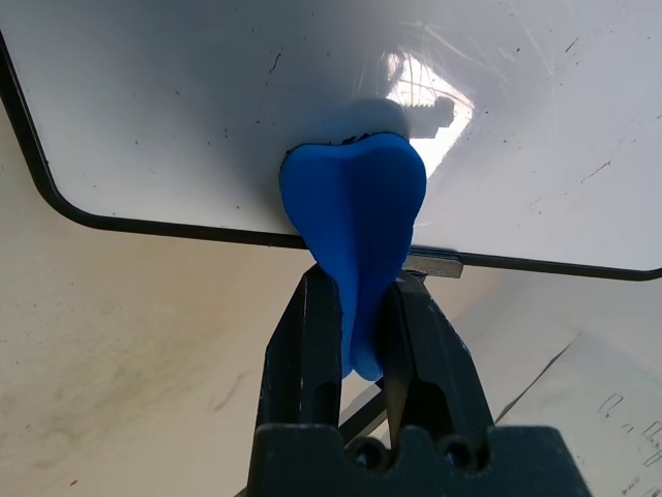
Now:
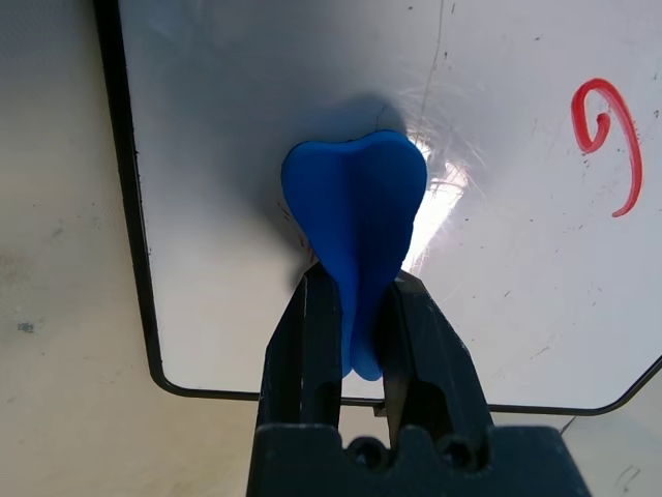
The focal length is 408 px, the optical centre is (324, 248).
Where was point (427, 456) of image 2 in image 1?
on the gripper
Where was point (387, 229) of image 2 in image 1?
moved
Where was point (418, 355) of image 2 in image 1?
on the gripper
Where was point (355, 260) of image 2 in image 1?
moved
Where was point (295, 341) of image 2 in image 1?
on the gripper
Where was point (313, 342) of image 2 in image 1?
on the gripper
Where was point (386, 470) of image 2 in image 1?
on the gripper
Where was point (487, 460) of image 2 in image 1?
on the gripper
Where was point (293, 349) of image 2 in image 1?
on the gripper
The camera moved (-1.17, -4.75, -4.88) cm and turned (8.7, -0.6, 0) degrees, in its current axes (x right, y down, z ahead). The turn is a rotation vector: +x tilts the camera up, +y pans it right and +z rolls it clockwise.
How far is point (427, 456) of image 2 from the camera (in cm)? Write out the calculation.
In image 1: it moves with the camera, so can't triangulate
Depth by eye ≈ 6.2 cm
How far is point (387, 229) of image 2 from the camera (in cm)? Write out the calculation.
In image 1: it moved, so can't triangulate
Depth by eye ≈ 10.5 cm
